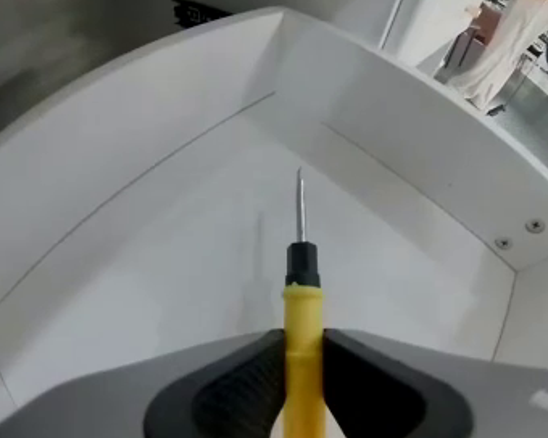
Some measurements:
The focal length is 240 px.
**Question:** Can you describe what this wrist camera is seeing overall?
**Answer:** Dark gripper fingers hold a yellow tool with a black collar and a thin metal tip. Beyond it is a plain white surface with raised white walls around it. Screws show on the right, and there is some clutter in the background at the upper right.

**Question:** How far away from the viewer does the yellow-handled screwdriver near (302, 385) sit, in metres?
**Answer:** 0.097

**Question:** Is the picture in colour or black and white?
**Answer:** In colour

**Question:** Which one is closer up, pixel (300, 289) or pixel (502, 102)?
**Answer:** pixel (300, 289)

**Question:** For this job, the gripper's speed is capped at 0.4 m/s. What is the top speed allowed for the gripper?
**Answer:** 0.4 m/s

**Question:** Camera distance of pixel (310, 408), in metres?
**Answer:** 0.095

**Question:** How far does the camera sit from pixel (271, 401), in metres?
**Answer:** 0.092

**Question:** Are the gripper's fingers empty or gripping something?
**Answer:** Gripping something

